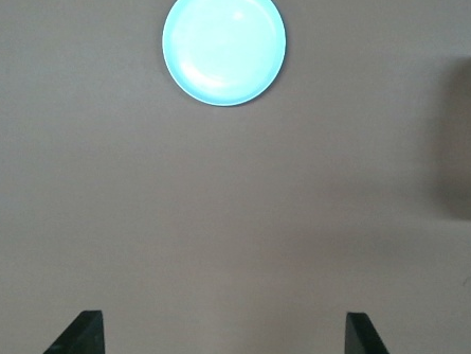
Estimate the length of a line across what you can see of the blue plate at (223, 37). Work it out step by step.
True size ≈ 18.3 cm
Edges: (163, 41), (285, 41)
Apparent size = 285 - 163 = 122 px
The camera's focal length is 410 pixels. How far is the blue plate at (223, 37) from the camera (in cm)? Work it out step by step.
Distance = focal length * true size / apparent size = 410 * 18.3 / 122 = 61.5 cm
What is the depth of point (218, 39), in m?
0.624
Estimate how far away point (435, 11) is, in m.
0.617
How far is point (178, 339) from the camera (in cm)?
70.3
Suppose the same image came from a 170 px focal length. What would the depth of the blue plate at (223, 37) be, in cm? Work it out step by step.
Distance = focal length * true size / apparent size = 170 * 18.3 / 122 = 25.5 cm
